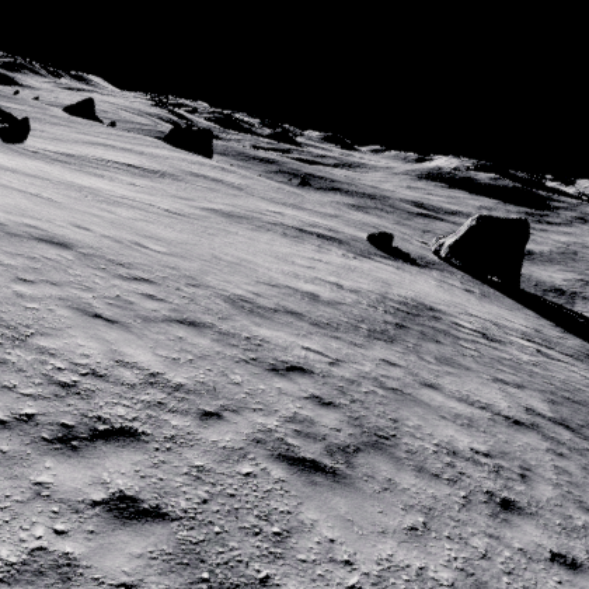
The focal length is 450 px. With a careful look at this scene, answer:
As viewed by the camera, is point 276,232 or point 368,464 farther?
point 276,232

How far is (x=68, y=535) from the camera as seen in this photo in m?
3.40

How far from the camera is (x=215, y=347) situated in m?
7.97

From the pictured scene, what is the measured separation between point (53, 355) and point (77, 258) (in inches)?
185

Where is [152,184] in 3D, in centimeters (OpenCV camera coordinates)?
(-1111, -845, 3580)

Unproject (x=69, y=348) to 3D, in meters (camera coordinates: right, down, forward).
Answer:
(-3.00, 0.74, 5.94)

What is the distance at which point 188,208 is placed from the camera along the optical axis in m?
28.7

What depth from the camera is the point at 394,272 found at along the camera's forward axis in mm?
28118

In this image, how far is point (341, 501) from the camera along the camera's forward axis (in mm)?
5263

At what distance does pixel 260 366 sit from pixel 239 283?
19.1 ft

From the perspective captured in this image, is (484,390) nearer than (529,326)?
Yes

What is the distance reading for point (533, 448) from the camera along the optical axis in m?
9.37

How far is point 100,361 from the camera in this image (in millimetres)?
5965

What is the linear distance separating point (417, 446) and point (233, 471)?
377cm

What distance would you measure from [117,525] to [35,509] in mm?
645

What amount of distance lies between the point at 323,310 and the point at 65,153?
36.2 metres

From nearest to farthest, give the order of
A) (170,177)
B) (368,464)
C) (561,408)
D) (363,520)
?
(363,520), (368,464), (561,408), (170,177)

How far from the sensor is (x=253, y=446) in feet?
18.3

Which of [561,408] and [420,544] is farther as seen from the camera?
[561,408]

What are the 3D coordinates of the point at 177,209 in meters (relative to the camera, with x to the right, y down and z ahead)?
(-6.74, -4.78, 26.28)

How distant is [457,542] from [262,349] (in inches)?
185

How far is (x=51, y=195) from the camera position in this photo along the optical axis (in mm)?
16331

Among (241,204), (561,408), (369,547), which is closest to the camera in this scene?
(369,547)
